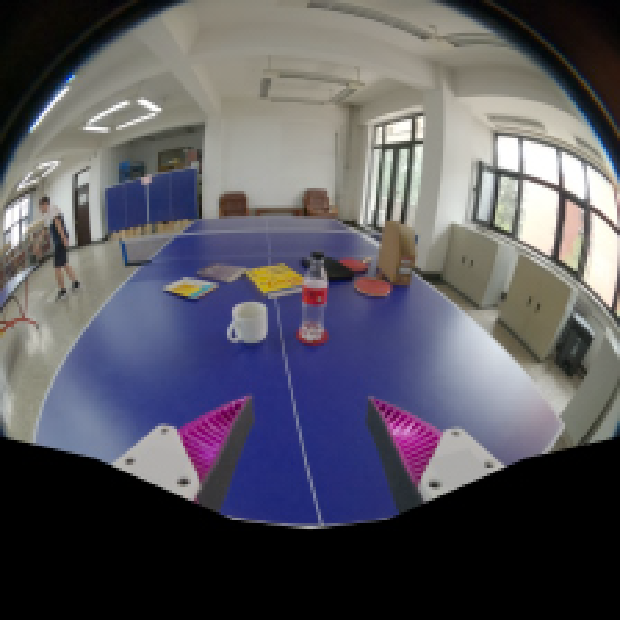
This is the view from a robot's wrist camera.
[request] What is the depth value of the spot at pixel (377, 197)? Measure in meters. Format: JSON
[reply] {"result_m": 5.33}
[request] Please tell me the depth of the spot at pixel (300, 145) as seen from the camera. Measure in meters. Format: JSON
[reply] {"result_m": 5.35}
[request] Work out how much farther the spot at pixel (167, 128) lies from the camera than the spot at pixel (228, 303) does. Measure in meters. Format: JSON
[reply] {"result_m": 3.32}
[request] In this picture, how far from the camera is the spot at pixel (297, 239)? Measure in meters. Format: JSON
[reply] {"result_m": 1.66}
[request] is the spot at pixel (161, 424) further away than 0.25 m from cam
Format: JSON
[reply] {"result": true}
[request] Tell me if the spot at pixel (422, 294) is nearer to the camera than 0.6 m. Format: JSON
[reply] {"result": false}
